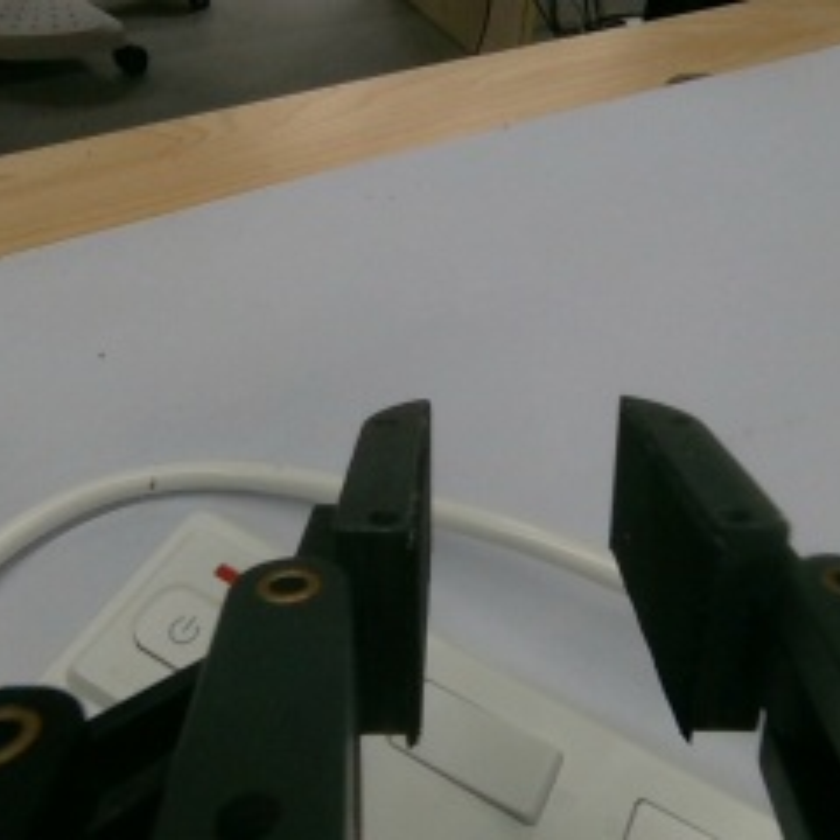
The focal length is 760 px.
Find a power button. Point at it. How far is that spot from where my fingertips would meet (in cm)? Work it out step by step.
Where the fingertips would meet: pixel (513, 470), depth ≈ 11.4 cm
Power button: pixel (176, 621), depth ≈ 14.6 cm
Ahead = object depth − fingertip depth = 14.6 − 11.4 = 3.2 cm
Right of the fingertips ≈ -6.2 cm
Down from the fingertips ≈ 3.1 cm
Total distance = √(ahead² + right² + down²) = √(3.2² + (-6.2)² + 3.1²) = 7.6 cm
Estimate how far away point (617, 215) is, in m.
0.289
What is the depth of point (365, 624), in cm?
7.8
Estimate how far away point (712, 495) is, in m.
0.080
